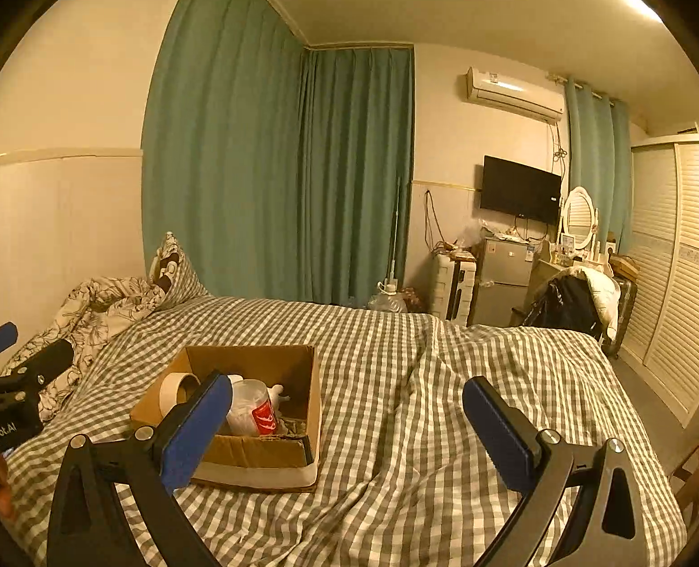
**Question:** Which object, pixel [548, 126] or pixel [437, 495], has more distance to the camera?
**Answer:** pixel [548, 126]

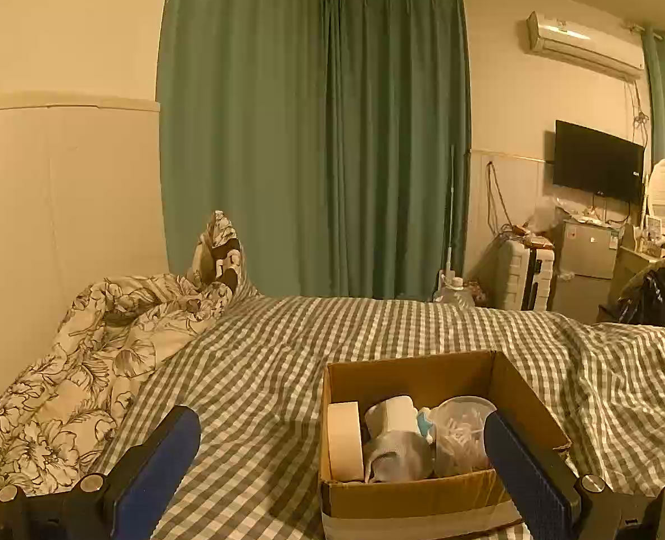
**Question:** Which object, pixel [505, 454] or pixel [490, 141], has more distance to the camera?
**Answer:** pixel [490, 141]

